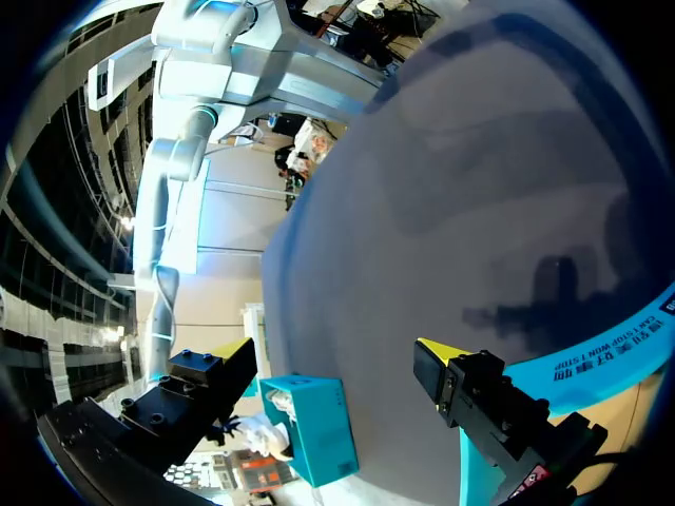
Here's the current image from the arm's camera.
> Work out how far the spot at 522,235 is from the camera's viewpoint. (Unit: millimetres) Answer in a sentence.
From the viewpoint of this photo, the spot at 522,235 is 207 millimetres away.
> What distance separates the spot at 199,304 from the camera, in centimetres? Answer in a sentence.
The distance from the camera to the spot at 199,304 is 196.1 centimetres.
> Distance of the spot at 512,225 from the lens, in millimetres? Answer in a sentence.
From the viewpoint of this photo, the spot at 512,225 is 220 millimetres away.
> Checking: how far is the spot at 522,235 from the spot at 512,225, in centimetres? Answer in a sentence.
The spot at 522,235 and the spot at 512,225 are 2.1 centimetres apart.
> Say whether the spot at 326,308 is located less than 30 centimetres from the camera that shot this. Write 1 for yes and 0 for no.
0
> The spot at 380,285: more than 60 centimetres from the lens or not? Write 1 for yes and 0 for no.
0
